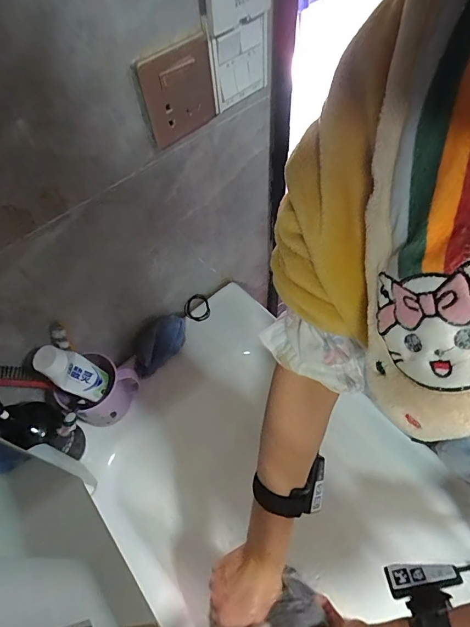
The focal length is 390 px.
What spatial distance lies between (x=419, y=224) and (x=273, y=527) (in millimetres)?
379

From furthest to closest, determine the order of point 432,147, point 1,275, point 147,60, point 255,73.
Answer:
point 255,73
point 1,275
point 147,60
point 432,147

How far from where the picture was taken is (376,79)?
0.691 feet

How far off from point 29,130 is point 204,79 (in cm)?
18.6

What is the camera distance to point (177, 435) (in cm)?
62.1

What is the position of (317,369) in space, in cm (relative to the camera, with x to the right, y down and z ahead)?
(7.5, 5.1, 35.2)

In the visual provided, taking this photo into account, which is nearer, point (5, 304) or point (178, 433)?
point (5, 304)

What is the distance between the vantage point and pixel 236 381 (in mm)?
655

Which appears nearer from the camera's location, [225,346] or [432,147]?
[432,147]

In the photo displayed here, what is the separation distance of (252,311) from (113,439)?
30.0cm

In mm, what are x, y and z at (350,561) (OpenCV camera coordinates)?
(183, 393, 616)

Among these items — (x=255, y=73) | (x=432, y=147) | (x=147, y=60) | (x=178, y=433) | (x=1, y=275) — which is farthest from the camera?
(x=178, y=433)

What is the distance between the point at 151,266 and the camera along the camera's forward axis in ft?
1.826

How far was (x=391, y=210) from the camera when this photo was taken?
7.90 inches

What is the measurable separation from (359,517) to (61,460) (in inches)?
18.81

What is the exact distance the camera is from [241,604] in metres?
0.430

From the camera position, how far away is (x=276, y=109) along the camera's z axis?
0.528 metres

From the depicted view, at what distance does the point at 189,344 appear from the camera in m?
0.657

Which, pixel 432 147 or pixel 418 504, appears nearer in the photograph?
pixel 432 147

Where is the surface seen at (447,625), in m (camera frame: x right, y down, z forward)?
(0.187, 0.275, 0.342)

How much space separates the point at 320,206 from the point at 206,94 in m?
0.273

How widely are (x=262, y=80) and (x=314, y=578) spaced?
0.709 m

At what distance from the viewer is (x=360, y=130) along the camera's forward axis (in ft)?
0.720
